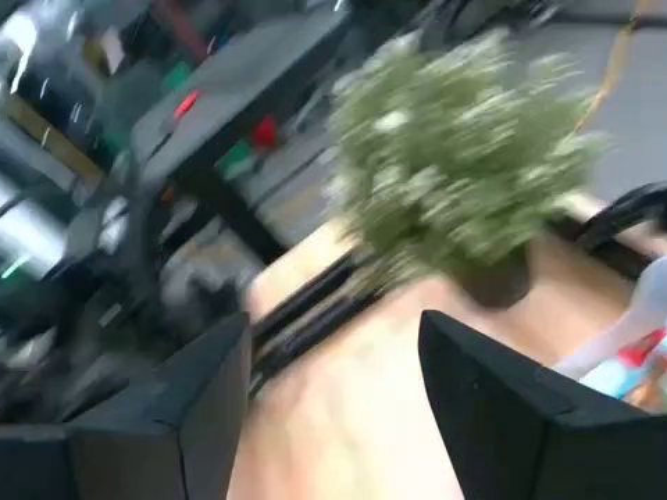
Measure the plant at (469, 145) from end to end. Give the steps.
Real size ≈ 14.8 cm
Opposite edges: (336, 176), (578, 121)
Apparent size = sqrt((578 - 336)^2 + (176 - 121)^2) = 248 px
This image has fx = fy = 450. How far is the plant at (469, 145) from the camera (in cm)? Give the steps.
Depth = focal length * real size / apparent size = 450 * 14.8 / 248 = 26.9 cm
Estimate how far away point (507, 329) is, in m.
0.359
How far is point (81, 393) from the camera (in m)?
0.284
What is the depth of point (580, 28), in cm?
200.2
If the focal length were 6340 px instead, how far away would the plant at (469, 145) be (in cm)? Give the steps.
Depth = focal length * real size / apparent size = 6340 * 14.8 / 248 = 378.4 cm
